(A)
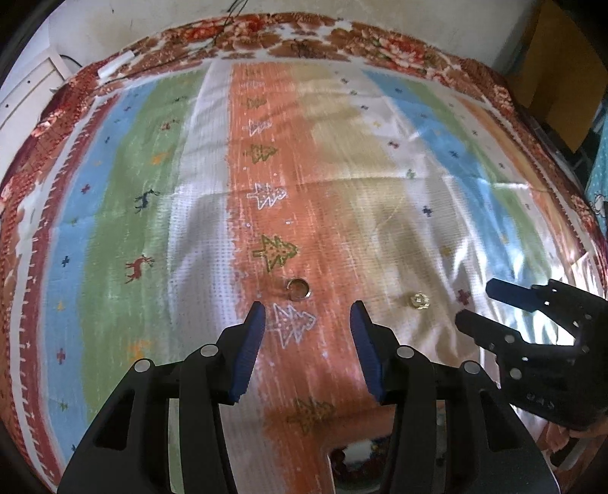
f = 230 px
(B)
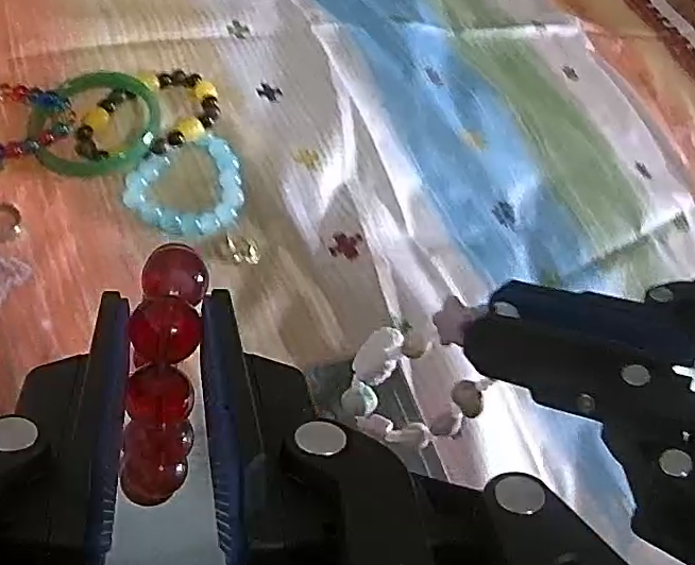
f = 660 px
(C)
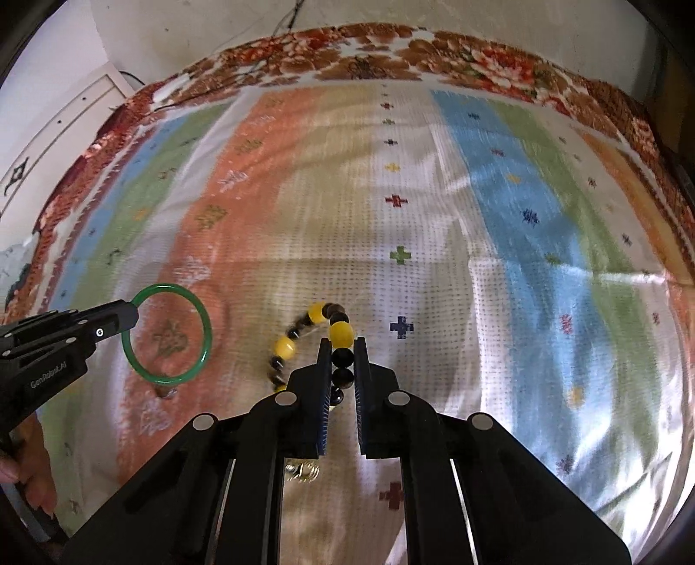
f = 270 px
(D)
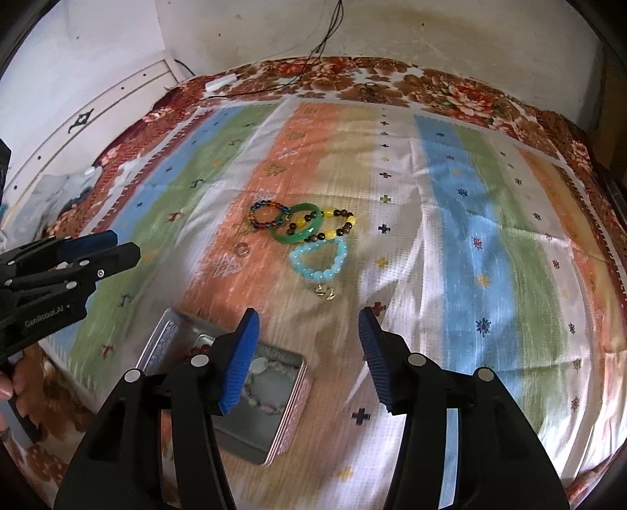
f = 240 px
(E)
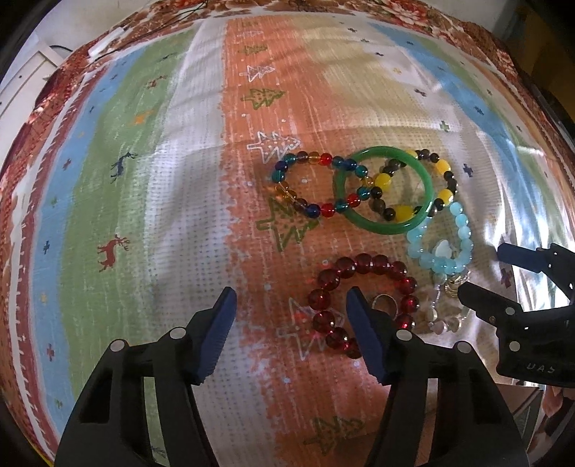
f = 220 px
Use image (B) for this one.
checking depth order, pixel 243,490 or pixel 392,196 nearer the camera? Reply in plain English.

Looking at pixel 243,490 and pixel 392,196, what sits nearer the lens is pixel 243,490.

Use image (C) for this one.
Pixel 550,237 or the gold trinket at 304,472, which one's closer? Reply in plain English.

Comparing the gold trinket at 304,472 and pixel 550,237, the smaller distance from the camera belongs to the gold trinket at 304,472.

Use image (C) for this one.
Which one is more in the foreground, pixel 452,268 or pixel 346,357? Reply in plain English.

Between pixel 452,268 and pixel 346,357, the one closer to the camera is pixel 346,357.

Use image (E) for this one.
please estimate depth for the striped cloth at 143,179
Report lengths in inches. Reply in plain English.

The striped cloth at 143,179 appears at a camera distance of 5.9 inches.

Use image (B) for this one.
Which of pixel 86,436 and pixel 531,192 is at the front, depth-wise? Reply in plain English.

Checking pixel 86,436 against pixel 531,192, the one with less depth is pixel 86,436.

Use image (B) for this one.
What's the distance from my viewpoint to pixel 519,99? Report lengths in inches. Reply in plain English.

As far as I can tell, pixel 519,99 is 20.0 inches from the camera.

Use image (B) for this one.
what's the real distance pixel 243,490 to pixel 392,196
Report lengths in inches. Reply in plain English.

Between pixel 243,490 and pixel 392,196, the distance is 13.0 inches.

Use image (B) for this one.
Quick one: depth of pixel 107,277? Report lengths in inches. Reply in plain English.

The depth of pixel 107,277 is 11.6 inches.

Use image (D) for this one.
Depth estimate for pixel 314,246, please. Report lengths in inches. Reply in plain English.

The distance between the camera and pixel 314,246 comes out to 11.9 inches.

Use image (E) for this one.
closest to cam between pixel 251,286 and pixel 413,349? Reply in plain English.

Depth-wise, of pixel 251,286 and pixel 413,349, the nearer is pixel 413,349.

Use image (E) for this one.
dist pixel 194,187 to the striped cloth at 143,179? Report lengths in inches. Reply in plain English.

The distance of pixel 194,187 from the striped cloth at 143,179 is about 2.1 inches.

